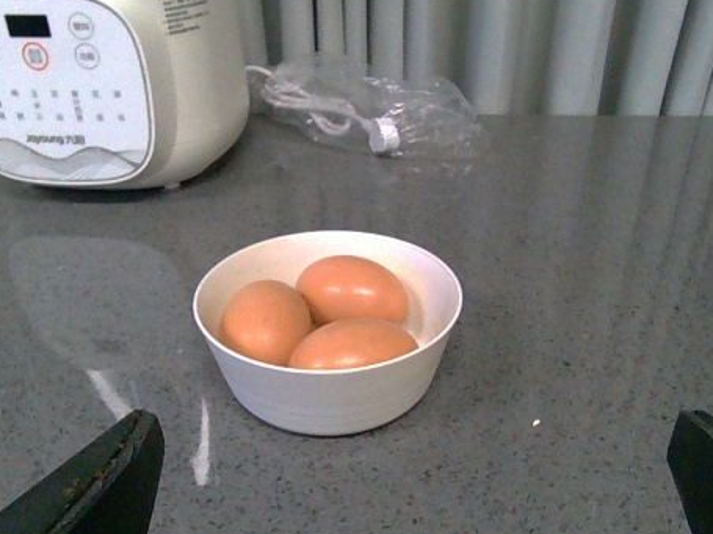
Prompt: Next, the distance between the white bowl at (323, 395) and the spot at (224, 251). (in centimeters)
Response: distance from the white bowl at (323, 395) to the spot at (224, 251) is roughly 20.5 cm

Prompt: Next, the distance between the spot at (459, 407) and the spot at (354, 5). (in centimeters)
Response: distance from the spot at (459, 407) to the spot at (354, 5) is roughly 51.6 cm

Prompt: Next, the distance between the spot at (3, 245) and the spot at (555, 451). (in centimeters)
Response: distance from the spot at (3, 245) to the spot at (555, 451) is roughly 38.0 cm

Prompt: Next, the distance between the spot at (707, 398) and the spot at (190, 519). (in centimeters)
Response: distance from the spot at (707, 398) to the spot at (190, 519) is roughly 23.1 cm

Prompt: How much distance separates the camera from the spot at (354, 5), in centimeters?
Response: Along the camera's viewing axis, the spot at (354, 5) is 66.4 cm out.

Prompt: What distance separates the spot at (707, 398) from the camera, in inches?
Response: Relative to the camera, the spot at (707, 398) sits at a depth of 11.1 in.

